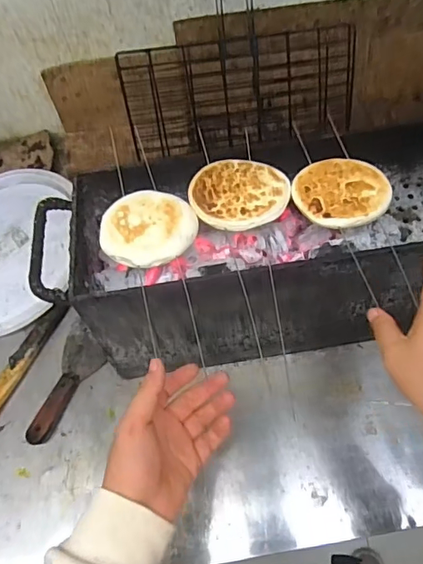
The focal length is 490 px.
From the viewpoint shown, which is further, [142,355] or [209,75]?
[209,75]

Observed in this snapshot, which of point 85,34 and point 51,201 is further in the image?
point 85,34

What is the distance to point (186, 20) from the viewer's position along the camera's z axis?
2.689 feet

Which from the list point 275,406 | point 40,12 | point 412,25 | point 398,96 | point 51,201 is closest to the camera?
point 51,201

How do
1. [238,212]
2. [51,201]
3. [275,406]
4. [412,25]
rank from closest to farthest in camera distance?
[238,212] → [51,201] → [275,406] → [412,25]

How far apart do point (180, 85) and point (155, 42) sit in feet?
0.299

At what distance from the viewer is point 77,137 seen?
38.63 inches

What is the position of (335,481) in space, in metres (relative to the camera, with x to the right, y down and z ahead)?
(0.167, 0.268, 0.655)

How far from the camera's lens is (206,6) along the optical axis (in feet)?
2.642

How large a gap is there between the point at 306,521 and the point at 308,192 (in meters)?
0.424

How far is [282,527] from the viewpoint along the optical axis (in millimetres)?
642

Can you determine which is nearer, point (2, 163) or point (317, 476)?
point (317, 476)

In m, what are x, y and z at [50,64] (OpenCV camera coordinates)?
(-0.283, -0.384, 0.873)

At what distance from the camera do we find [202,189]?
22.56 inches

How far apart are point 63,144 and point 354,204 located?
0.643m

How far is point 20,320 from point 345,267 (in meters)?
0.534

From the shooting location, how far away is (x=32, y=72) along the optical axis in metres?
0.882

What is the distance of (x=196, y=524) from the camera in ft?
2.126

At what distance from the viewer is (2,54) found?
842 mm

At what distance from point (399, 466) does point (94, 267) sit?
1.596 ft

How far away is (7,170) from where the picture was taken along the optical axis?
3.065 feet

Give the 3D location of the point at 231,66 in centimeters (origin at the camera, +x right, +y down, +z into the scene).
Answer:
(3.7, -39.7, 89.0)

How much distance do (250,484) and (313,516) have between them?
92mm
